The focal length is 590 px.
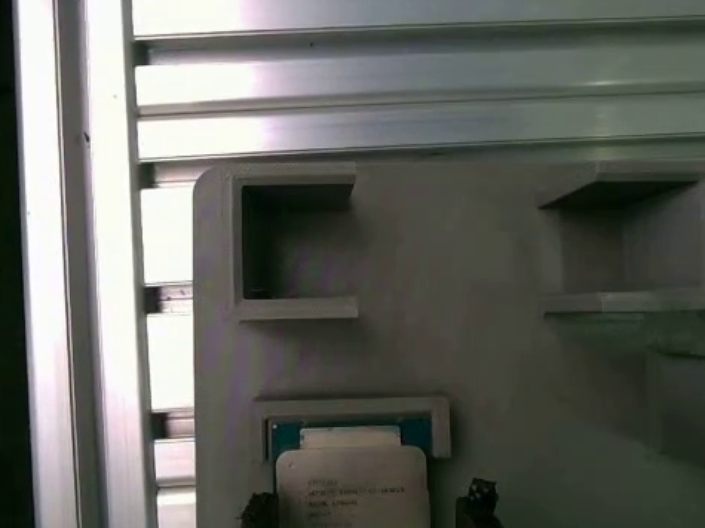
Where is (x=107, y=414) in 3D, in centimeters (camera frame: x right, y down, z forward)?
(-7.7, 4.8, 18.1)

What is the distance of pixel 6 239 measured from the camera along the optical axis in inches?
39.14

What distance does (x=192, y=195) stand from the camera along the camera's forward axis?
7.37 inches

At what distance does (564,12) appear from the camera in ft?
0.656

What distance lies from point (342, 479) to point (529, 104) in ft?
0.437

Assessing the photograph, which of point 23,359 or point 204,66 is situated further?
point 23,359

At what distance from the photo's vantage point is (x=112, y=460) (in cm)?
18.0

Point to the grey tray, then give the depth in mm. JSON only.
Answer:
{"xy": [484, 337], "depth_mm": 184}

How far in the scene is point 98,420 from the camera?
18.2 centimetres

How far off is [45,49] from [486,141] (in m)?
0.145

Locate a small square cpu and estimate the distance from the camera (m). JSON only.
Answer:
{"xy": [352, 513], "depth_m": 0.162}

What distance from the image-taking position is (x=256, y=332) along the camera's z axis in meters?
0.180

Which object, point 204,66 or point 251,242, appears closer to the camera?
point 251,242

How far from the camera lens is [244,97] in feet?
0.628

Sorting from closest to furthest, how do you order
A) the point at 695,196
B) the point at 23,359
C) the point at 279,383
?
the point at 695,196, the point at 279,383, the point at 23,359

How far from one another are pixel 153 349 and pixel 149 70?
9.0 centimetres

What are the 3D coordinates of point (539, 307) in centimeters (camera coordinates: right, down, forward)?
(5.8, 1.4, 18.6)

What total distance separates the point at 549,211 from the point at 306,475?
0.110 m

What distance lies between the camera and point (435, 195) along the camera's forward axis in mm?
187
